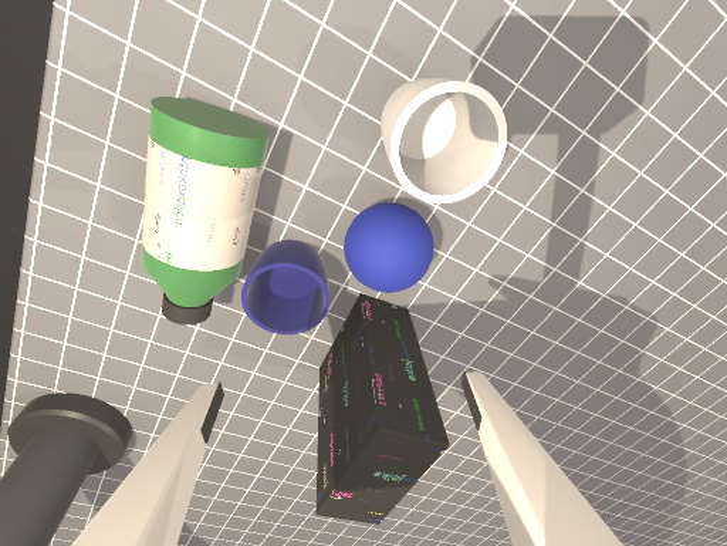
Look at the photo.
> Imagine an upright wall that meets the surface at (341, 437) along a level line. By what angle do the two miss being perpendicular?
around 90°
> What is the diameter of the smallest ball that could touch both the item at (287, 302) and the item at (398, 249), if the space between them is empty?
around 1.7 cm
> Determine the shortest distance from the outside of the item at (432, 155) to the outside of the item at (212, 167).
around 6.0 cm
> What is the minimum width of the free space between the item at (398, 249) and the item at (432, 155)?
around 1.8 cm
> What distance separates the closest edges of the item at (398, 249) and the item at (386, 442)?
around 2.7 cm
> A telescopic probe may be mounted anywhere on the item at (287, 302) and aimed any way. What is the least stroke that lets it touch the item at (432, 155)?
around 7.7 cm
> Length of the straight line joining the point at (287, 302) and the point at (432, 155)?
around 14.4 cm
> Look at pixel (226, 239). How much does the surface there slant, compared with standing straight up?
around 46°
